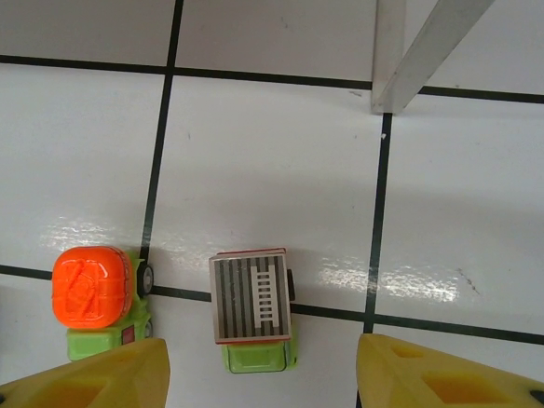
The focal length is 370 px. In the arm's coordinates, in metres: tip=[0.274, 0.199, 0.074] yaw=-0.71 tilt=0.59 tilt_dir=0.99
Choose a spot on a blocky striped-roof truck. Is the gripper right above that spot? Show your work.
Blocky striped-roof truck: pixel (251, 312)
Spot straight below the gripper: (268, 335)
Gap right in the image ~ -0.006 m
Gap up in the image ~ 0.007 m
Image right, in the arm's axes = (cos(yaw), sin(yaw)) = (cos(-0.71), sin(-0.71)) = (0.758, -0.652)
Image up, in the arm's axes = (-sin(yaw), cos(yaw)) = (0.652, 0.758)
Move = gap right * image right + gap up * image up = -0.006 * (0.758, -0.652) + 0.007 * (0.652, 0.758) = (0.000, 0.009) m
New position = tip + move = (0.274, 0.199) + (0.000, 0.009) = (0.274, 0.208) m
Length of the move = sqrt(0.000**2 + 0.009**2) = 0.009 m
Lined up (within 0.02 m)? 0.009 < 0.02, so yes
